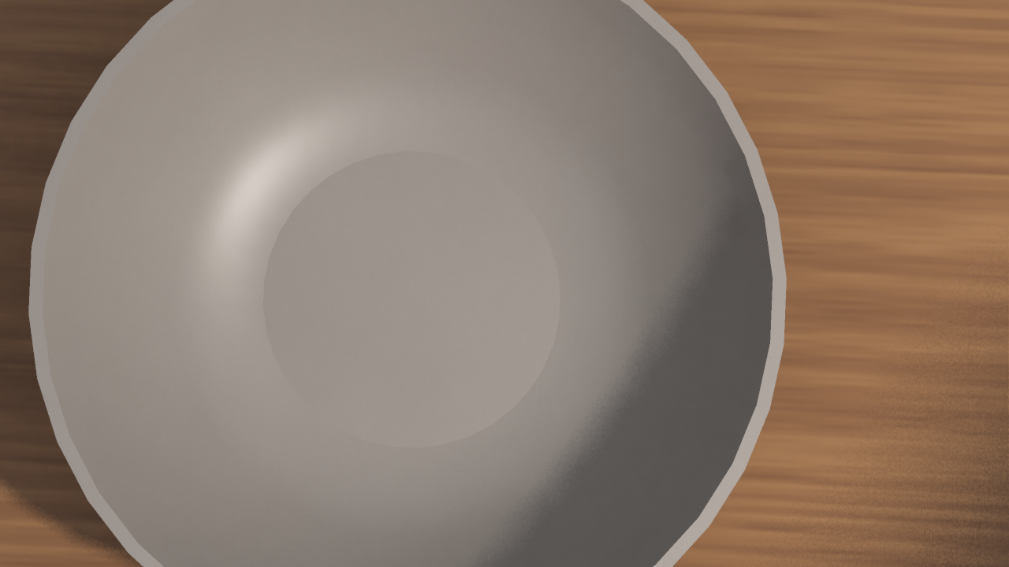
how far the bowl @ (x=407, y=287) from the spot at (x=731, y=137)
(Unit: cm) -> about 9.0 centimeters
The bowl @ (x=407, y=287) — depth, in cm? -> about 94.7 centimeters
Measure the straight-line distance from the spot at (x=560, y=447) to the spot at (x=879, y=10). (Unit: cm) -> about 12.5 centimeters
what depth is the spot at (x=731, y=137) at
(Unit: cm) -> about 90.3 centimeters
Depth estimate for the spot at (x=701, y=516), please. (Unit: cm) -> about 89.9 centimeters
